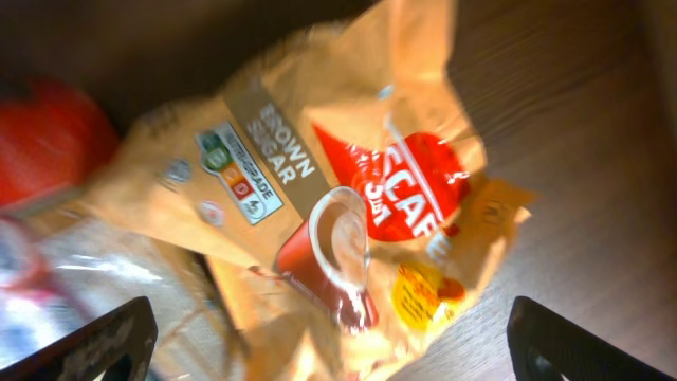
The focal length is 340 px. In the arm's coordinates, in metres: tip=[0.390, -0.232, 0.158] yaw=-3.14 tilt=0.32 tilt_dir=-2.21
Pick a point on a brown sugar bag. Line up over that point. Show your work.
Brown sugar bag: pixel (307, 175)
Spot straight below the gripper: (307, 239)
Offset right in the image ≈ 0.001 m
Offset up in the image ≈ 0.029 m
Image right, in the arm's axes = (cos(yaw), sin(yaw)) = (cos(-3.14), sin(-3.14)) = (-1.000, -0.002)
Image up, in the arm's axes = (-sin(yaw), cos(yaw)) = (0.002, -1.000)
Move = offset right × image right + offset up × image up = 0.001 × (-1.000, -0.002) + 0.029 × (0.002, -1.000) = (-0.001, -0.029) m
Target = tip + move = (0.390, -0.232) + (-0.001, -0.029) = (0.389, -0.261) m
Length of the move = √((-0.001)² + (-0.029)²) = 0.029 m
Lined up to begin with (within 0.02 m)? 0.029 ≥ 0.02, so no
